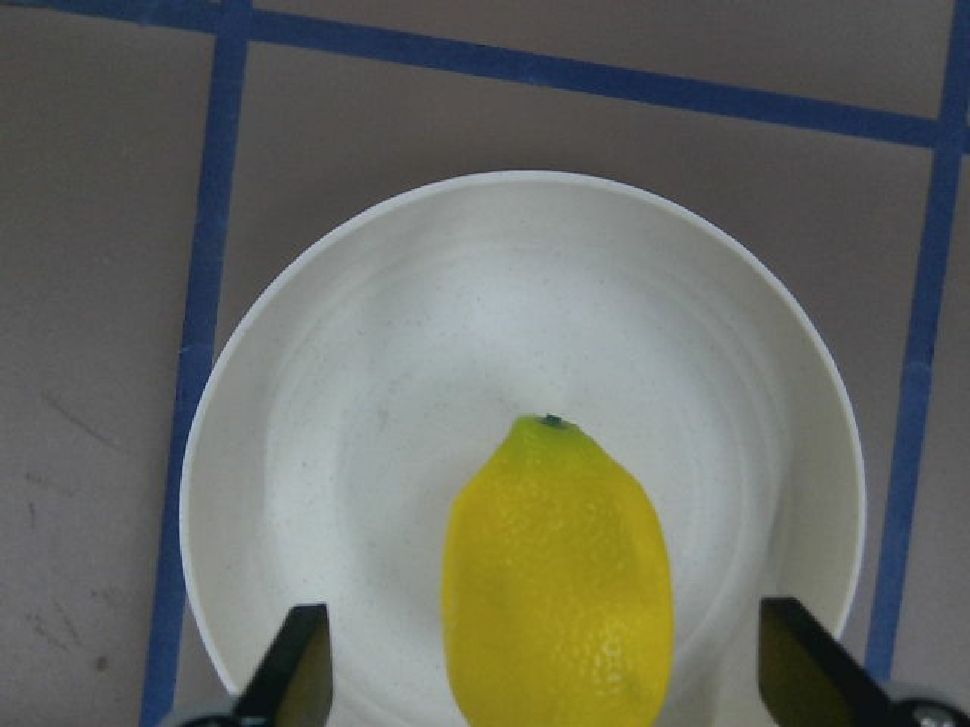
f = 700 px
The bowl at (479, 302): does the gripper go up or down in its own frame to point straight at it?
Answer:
up
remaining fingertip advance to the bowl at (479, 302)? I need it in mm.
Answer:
roughly 69 mm
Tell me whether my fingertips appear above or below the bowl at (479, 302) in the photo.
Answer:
below
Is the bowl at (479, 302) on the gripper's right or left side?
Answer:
left
